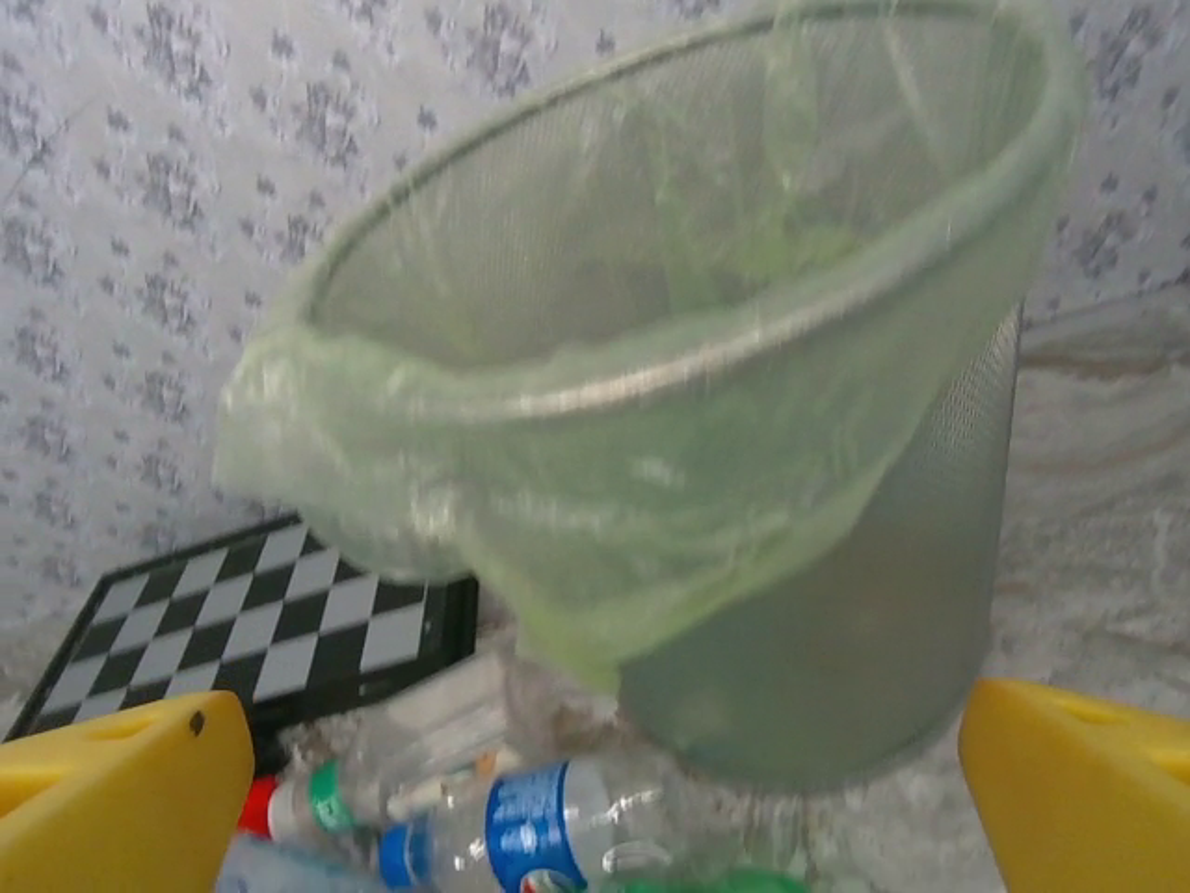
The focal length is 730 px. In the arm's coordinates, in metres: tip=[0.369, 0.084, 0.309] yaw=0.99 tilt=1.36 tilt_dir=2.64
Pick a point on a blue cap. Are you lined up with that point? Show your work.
Blue cap: pixel (402, 854)
Spot straight below the gripper: below the image
Offset right in the image ≈ -0.199 m
Offset up in the image ≈ 0.108 m
Image right, in the arm's axes = (cos(yaw), sin(yaw)) = (cos(0.99), sin(0.99)) = (0.549, 0.836)
Image up, in the arm's axes = (-sin(yaw), cos(yaw)) = (-0.836, 0.549)
Move = offset right × image right + offset up × image up = -0.199 × (0.549, 0.836) + 0.108 × (-0.836, 0.549) = (-0.200, -0.107) m
Goal = tip + move = (0.369, 0.084) + (-0.200, -0.107) = (0.169, -0.023) m
Length of the move = √((-0.200)² + (-0.107)²) = 0.227 m
Lined up (within 0.02 m)? 0.227 ≥ 0.02, so no
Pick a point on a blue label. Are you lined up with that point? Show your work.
Blue label: pixel (530, 854)
Spot straight below the gripper: below the image
Offset right in the image ≈ -0.122 m
Offset up in the image ≈ 0.092 m
Image right, in the arm's axes = (cos(yaw), sin(yaw)) = (cos(0.99), sin(0.99)) = (0.549, 0.836)
Image up, in the arm's axes = (-sin(yaw), cos(yaw)) = (-0.836, 0.549)
Move = offset right × image right + offset up × image up = -0.122 × (0.549, 0.836) + 0.092 × (-0.836, 0.549) = (-0.144, -0.051) m
Goal = tip + move = (0.369, 0.084) + (-0.144, -0.051) = (0.225, 0.033) m
Length of the move = √((-0.144)² + (-0.051)²) = 0.153 m
Lined up (within 0.02 m)? 0.153 ≥ 0.02, so no
